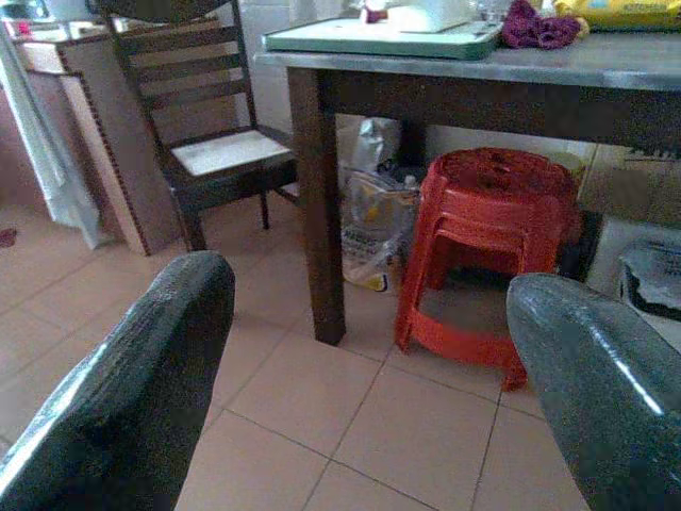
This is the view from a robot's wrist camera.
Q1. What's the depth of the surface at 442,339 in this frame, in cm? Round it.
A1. Approx. 98 centimetres

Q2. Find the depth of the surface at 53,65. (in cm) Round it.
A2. Approx. 114 centimetres

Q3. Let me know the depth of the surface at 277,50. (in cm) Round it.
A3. Approx. 73 centimetres

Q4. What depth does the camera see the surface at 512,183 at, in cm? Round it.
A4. Approx. 85 centimetres

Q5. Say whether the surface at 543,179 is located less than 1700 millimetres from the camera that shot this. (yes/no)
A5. Yes

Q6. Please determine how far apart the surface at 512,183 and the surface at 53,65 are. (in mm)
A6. Approx. 1200 millimetres

